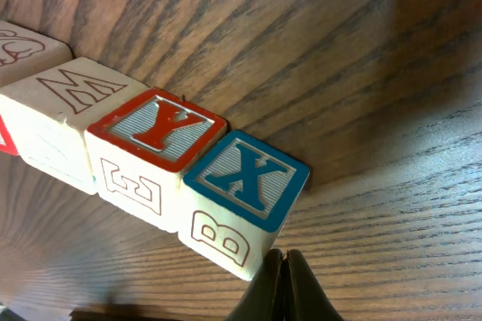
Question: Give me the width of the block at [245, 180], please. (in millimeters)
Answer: 29 millimeters.

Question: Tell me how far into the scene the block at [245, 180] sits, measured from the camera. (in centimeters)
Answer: 8.5 centimeters.

